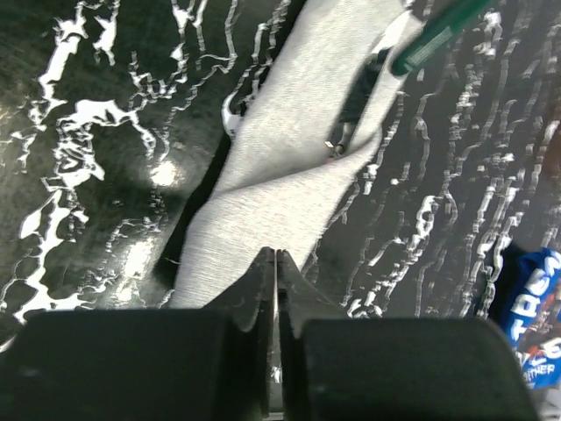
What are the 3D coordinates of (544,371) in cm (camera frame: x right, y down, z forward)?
(41.7, 25.0, 53.7)

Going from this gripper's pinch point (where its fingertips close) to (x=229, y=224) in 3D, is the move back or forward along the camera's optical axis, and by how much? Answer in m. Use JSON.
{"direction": "forward", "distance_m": 0.053}

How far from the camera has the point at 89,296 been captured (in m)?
0.198

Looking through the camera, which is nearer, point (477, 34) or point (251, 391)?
point (251, 391)

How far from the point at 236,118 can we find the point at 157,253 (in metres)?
0.099

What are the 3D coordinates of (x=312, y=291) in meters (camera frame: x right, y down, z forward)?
(0.009, 0.022, 0.096)

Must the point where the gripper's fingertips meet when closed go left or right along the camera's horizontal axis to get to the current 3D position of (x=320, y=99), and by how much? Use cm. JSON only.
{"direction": "right", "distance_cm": 2.8}

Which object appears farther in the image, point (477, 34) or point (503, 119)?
point (503, 119)

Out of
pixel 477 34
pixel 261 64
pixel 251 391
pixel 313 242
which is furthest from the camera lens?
pixel 477 34

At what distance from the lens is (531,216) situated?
456 millimetres

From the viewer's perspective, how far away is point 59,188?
17.9 centimetres

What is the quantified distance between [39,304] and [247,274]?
0.485 ft

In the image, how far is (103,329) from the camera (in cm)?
3.3

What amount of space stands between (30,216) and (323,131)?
180mm

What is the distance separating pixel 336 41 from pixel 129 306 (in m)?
0.213

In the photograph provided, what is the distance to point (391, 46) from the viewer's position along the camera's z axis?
0.789ft

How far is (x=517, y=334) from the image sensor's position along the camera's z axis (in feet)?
1.414

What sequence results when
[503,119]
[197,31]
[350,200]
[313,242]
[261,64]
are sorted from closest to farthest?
[197,31] → [261,64] → [313,242] → [350,200] → [503,119]

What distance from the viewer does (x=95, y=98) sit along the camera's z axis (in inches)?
7.07

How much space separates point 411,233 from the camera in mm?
334

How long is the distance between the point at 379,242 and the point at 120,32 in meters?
0.253

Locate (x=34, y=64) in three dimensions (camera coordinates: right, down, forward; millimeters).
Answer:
(-120, -72, 164)

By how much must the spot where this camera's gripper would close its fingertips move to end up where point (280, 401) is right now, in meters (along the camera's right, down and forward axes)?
(0.002, 0.020, -0.079)

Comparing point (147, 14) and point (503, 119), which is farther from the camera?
point (503, 119)

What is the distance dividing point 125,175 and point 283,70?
0.113 m

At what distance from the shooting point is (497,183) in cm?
39.7

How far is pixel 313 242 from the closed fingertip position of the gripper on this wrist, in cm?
9.7
